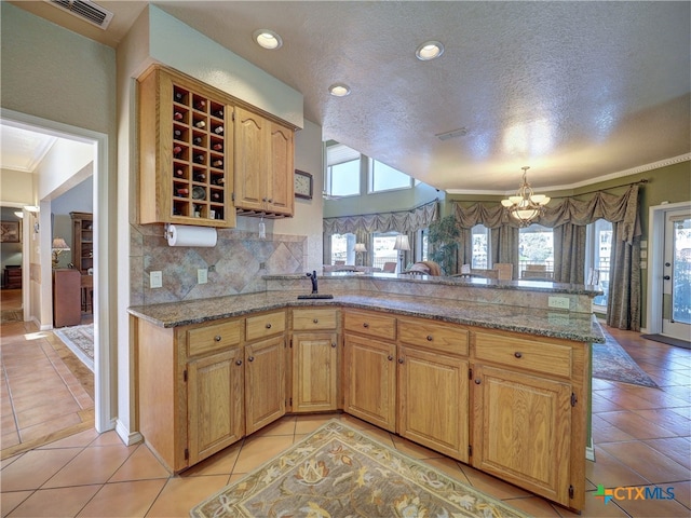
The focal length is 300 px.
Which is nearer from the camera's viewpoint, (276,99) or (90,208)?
(276,99)

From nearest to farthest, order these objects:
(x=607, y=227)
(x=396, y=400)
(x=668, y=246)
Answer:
(x=396, y=400) → (x=668, y=246) → (x=607, y=227)

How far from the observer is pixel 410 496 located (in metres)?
1.58

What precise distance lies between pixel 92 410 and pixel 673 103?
574cm

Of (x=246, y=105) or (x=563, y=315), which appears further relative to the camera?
(x=246, y=105)

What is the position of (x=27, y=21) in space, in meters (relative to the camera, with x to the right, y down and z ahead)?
(-1.85, -1.39, 1.76)

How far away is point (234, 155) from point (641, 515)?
3.13 meters

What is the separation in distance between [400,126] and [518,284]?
2161 millimetres

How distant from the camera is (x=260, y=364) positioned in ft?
6.81

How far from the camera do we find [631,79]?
241 cm

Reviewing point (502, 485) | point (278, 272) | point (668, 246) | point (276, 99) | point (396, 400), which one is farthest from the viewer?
point (668, 246)

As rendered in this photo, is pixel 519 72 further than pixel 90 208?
No

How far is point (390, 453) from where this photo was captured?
75.6 inches

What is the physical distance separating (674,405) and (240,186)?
401 centimetres

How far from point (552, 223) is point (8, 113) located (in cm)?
766

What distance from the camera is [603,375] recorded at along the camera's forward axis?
125 inches

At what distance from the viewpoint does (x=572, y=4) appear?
1690 millimetres

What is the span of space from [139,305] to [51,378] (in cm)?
201

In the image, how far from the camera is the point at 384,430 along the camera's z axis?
2.17 metres

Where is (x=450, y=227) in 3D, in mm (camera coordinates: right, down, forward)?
(2209, -668, 6324)

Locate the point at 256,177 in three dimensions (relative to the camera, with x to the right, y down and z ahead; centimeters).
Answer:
(-69, -63, 234)

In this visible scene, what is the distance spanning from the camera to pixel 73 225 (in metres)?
6.16

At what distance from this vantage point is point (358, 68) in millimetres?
2295
